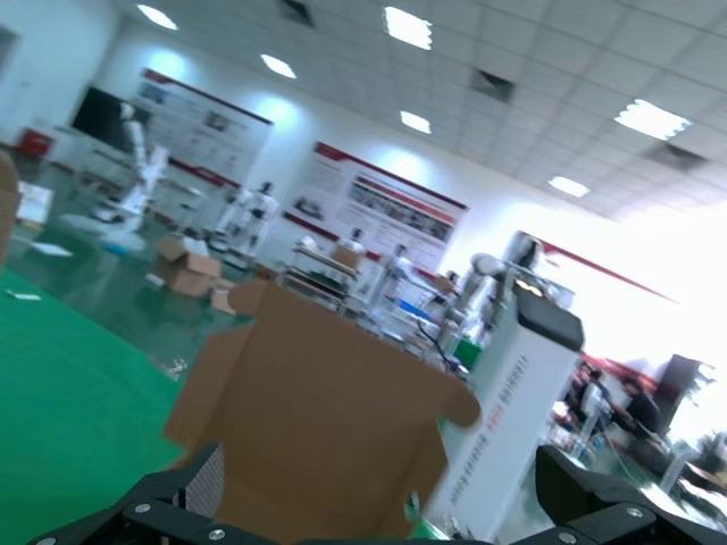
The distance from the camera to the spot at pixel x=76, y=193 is 530cm.
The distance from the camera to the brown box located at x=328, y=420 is 49cm.
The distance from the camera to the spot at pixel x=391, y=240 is 638cm.
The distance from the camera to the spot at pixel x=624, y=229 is 622cm.
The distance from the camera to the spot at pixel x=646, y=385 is 596cm.
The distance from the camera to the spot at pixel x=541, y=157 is 559cm.
